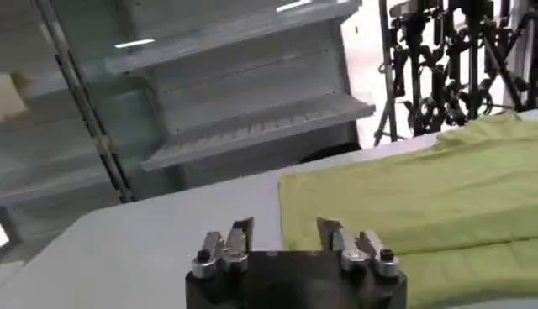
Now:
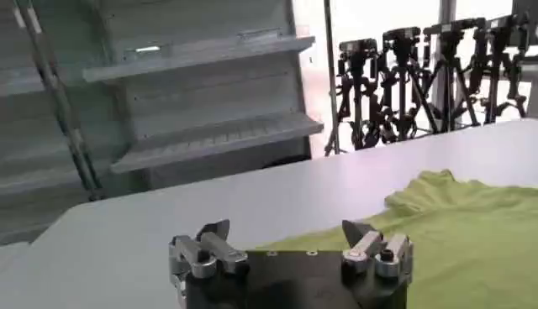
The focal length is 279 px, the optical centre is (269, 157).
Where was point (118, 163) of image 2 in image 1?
[148, 161]
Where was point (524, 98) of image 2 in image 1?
out of view
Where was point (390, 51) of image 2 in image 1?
[458, 9]
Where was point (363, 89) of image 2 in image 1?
[422, 60]
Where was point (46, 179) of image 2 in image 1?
[80, 179]
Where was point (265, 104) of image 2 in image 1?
[304, 87]
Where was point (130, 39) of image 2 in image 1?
[157, 25]
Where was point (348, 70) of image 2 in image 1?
[402, 39]
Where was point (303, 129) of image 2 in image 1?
[349, 113]
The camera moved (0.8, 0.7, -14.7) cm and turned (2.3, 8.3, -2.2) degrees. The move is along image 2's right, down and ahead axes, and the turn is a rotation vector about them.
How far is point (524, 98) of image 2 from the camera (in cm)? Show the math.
Same point in image 1: out of view, so can't triangulate
Depth by eye ≈ 136.3 cm
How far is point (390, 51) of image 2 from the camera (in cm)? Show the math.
Same point in image 1: (458, 9)
Lens distortion: small
With the camera's turn undone = (458, 9) rotated by (-2.3, -8.3, 2.2) degrees = (406, 40)
Disparity in x = 406 - 390 = 16 px
Pixels from centre = 406 - 269 = 137 px
Depth = (focal length · move right - pixels from centre · move ahead) / disparity = (279 · 0.8 - 137 · (-14.7)) / 16 = (223.2 - (-2013.9)) / 16 = 2237.1 / 16 = 139.8 cm
